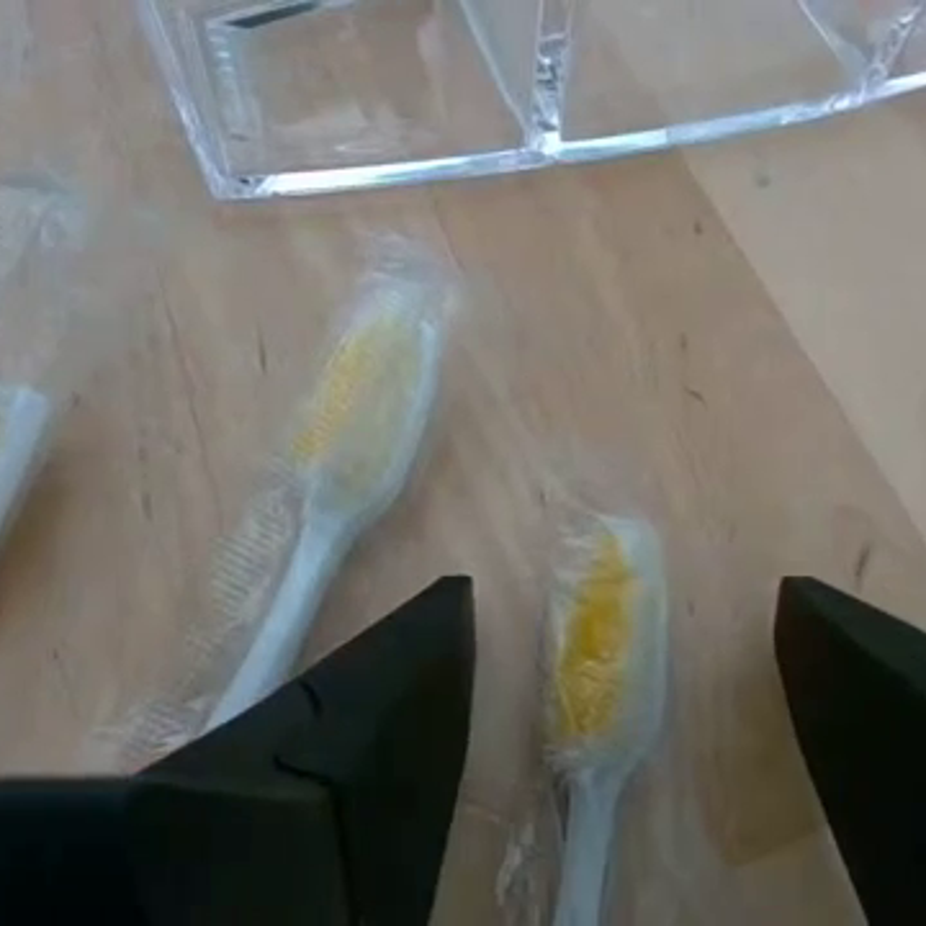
move to the toothbrush at (605, 621) in tool frame: 0.2 centimetres left; 0.3 centimetres down; 0.2 centimetres forward
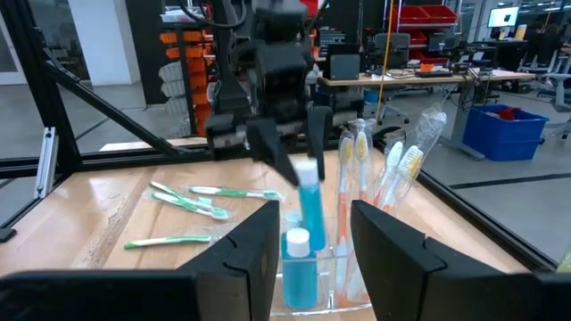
move to the small blue bottle at (298, 257) in tool frame: 0.1 centimetres left; 12.8 centimetres down; 13.2 centimetres forward
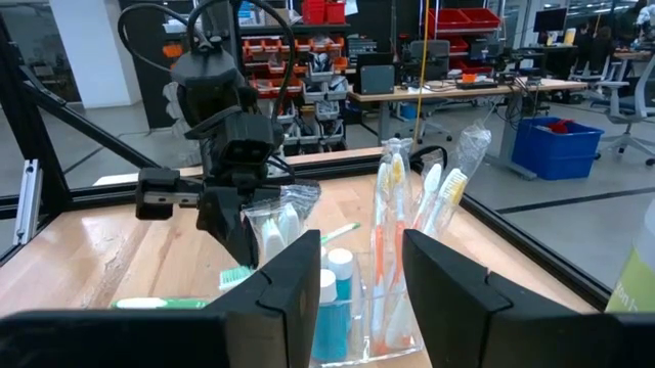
move to the white cap at (340, 256) in tool frame: 0.2 centimetres left; 11.4 centimetres down; 16.9 centimetres forward
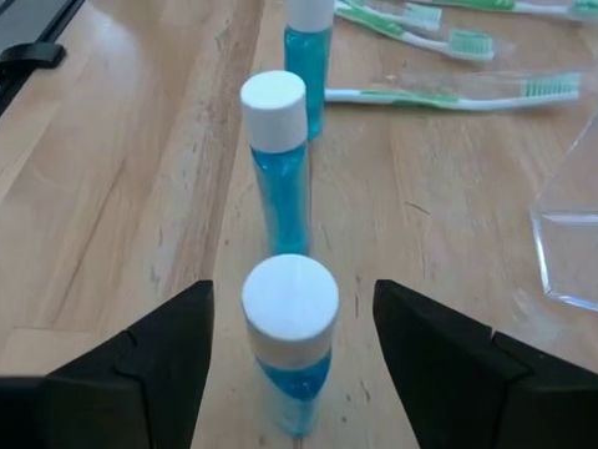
move to the small blue bottle at (273, 91) in tool frame: 0.5 centimetres left; 5.0 centimetres up; 4.7 centimetres forward
